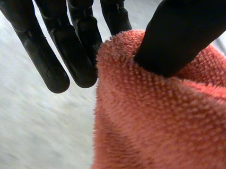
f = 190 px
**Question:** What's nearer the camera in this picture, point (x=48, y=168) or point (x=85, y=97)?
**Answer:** point (x=48, y=168)

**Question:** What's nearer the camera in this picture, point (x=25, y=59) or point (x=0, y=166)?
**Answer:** point (x=0, y=166)

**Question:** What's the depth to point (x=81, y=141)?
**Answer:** approximately 68.0 centimeters

